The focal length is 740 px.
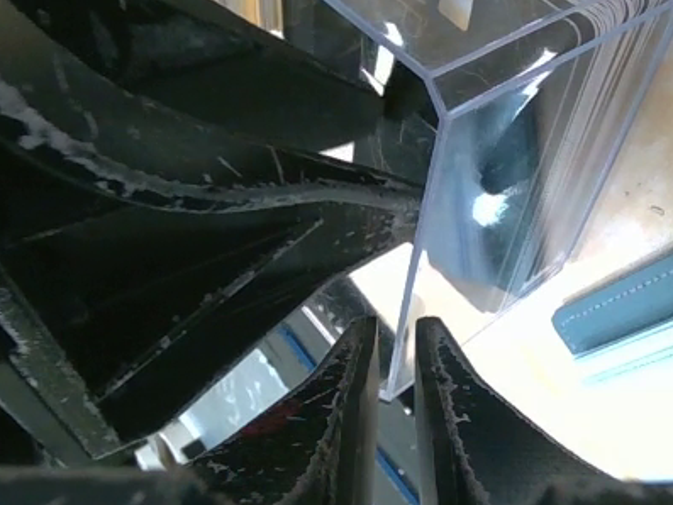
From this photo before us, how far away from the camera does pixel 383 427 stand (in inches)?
14.29

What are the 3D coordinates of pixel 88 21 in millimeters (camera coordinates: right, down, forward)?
(-40, -38, 123)

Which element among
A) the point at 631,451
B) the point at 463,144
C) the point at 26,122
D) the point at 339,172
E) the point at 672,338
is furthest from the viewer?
the point at 631,451

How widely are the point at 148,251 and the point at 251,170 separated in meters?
0.024

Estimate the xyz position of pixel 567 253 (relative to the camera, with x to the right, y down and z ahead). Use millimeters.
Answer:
(60, 0, 184)

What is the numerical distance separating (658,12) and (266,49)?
0.074 m

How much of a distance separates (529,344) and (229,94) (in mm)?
127

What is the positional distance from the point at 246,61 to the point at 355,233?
0.039 m

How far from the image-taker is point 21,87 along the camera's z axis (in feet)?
0.234

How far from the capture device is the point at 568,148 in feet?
0.453

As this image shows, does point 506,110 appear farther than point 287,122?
No

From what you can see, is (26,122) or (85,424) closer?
(26,122)

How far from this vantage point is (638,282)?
6.59 inches

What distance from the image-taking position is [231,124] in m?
0.153

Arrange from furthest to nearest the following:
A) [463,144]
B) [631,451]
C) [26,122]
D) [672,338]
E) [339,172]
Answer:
[631,451]
[672,338]
[339,172]
[463,144]
[26,122]

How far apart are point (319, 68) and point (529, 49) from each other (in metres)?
0.055

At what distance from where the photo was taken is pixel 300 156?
0.412ft

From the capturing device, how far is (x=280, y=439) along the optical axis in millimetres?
86

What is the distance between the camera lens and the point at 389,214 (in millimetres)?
149

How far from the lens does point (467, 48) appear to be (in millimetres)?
113

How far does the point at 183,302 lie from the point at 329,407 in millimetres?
45

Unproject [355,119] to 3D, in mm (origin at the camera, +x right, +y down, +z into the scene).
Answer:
(5, -30, 168)

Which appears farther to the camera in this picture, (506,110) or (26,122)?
(506,110)
